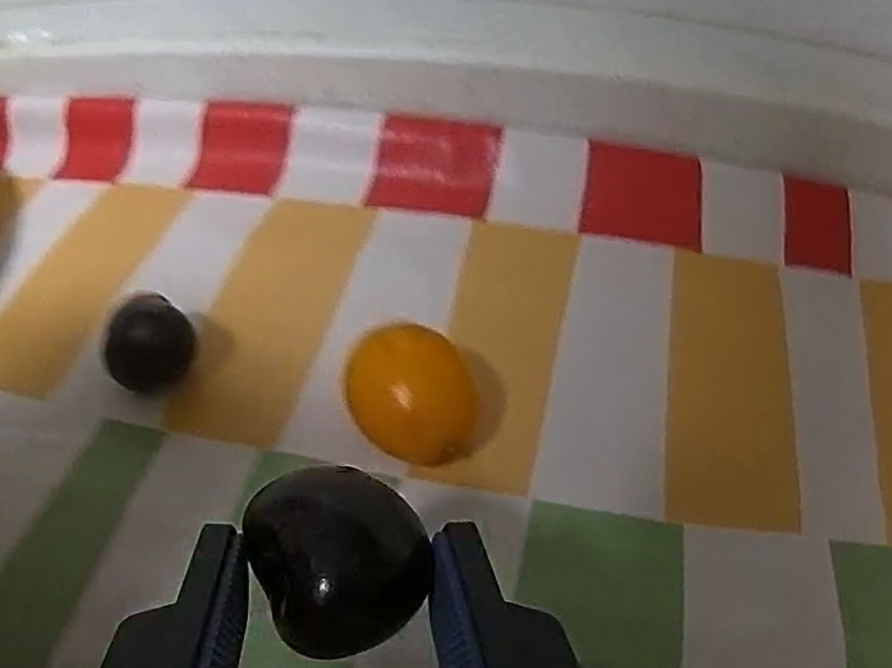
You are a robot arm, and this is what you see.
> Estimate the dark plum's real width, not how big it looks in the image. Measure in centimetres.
2.6
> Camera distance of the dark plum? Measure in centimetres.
10.8
